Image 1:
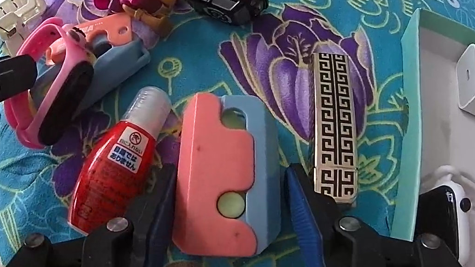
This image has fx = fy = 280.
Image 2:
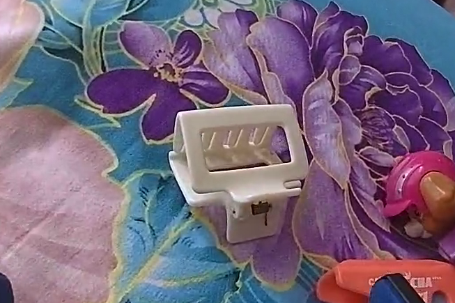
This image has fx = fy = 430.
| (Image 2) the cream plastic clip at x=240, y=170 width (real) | 5.4 centimetres. |
